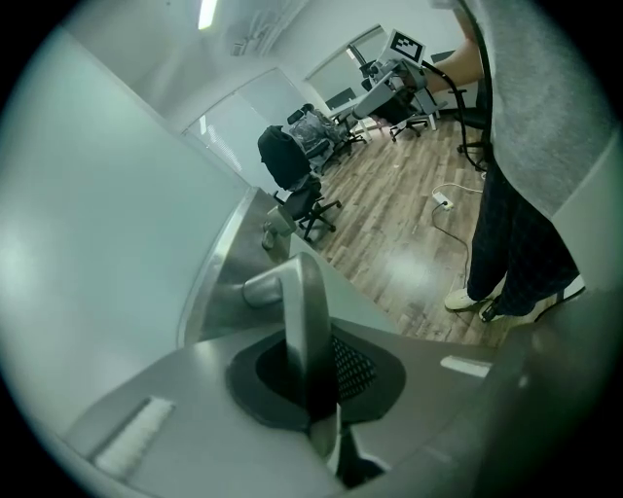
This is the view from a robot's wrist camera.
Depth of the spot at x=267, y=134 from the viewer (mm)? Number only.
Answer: 1180
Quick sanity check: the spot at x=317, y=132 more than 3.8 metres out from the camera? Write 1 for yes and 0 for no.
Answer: 0
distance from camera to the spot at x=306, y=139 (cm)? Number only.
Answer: 235.8
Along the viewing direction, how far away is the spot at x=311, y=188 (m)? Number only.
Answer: 1.331
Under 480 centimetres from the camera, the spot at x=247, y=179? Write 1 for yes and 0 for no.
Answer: 1
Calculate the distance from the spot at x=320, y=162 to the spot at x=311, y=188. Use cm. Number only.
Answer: 152.7
